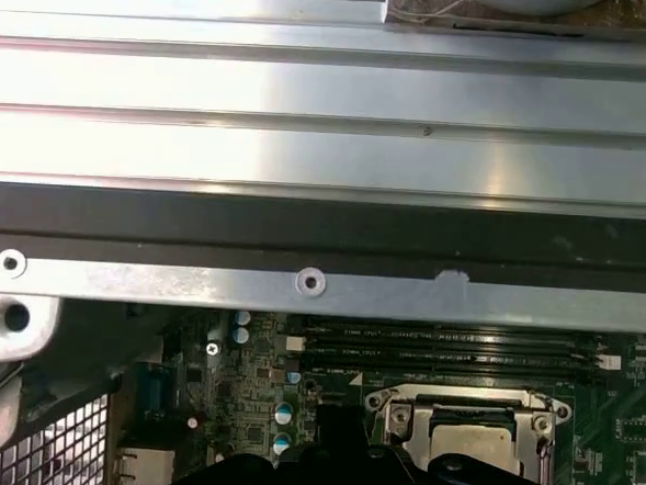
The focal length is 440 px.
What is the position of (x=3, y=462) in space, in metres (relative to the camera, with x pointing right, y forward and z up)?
(-0.090, 0.117, -0.062)

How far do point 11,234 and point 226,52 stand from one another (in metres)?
0.210

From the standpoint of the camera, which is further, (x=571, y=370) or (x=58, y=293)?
(x=571, y=370)

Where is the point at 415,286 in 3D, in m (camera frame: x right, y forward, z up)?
(0.015, 0.071, -0.007)

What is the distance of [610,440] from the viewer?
0.710 feet

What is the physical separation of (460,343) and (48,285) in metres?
0.190

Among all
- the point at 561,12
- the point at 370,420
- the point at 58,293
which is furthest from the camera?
the point at 561,12

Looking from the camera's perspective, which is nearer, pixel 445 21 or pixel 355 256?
pixel 355 256

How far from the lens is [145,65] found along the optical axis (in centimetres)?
24.8

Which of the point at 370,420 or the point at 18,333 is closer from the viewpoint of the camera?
the point at 18,333

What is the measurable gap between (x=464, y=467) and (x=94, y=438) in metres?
0.142

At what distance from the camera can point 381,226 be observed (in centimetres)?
7.1

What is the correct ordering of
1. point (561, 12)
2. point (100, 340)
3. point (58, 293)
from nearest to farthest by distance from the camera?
point (58, 293), point (100, 340), point (561, 12)

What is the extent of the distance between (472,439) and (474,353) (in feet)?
0.132

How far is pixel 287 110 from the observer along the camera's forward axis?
9.80 inches

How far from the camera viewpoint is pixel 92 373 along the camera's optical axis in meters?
0.129

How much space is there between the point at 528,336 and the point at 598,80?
15.5 cm

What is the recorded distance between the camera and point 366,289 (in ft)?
0.234

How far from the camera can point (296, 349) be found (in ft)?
0.648

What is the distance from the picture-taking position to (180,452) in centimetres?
19.1

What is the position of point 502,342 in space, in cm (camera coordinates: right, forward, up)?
(8.9, 21.7, -5.0)

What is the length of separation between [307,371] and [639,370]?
0.167 m

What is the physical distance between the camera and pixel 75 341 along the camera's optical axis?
0.103 meters
